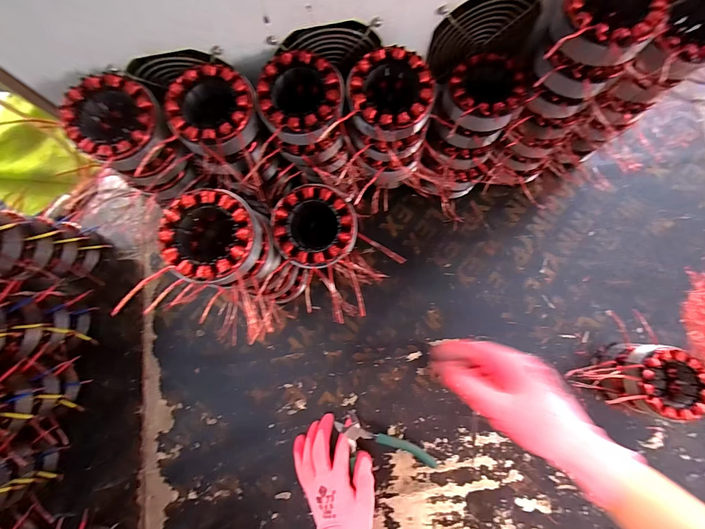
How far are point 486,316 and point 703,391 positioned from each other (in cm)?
25.7

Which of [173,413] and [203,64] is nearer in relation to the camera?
[203,64]

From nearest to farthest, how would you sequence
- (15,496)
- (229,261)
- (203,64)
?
(229,261) → (203,64) → (15,496)

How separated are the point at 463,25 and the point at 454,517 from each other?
1.991 ft

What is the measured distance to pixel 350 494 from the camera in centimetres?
41.8

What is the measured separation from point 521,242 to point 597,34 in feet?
0.958

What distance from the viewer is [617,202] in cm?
51.7

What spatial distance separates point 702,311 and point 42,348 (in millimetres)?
927

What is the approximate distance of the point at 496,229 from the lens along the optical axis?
1.716 feet

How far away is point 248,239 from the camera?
0.295 metres

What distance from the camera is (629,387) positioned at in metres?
0.424

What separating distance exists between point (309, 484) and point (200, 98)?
0.489m

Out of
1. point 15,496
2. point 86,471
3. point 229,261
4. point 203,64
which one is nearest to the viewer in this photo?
point 229,261

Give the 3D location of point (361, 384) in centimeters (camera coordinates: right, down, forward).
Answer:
(1.4, 17.9, 48.6)

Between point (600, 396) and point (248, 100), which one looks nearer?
point (248, 100)

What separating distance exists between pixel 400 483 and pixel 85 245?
58.1 centimetres

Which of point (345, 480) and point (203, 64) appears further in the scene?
point (345, 480)

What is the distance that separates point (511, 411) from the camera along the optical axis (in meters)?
0.290

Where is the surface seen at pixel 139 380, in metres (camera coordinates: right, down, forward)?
(-0.326, 0.178, 0.496)

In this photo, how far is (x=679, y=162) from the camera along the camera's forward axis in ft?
1.700

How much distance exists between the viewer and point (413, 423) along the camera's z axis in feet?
1.554

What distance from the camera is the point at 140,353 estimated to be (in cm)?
49.9

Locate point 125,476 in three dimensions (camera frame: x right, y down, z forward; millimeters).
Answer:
(-333, 311, 477)
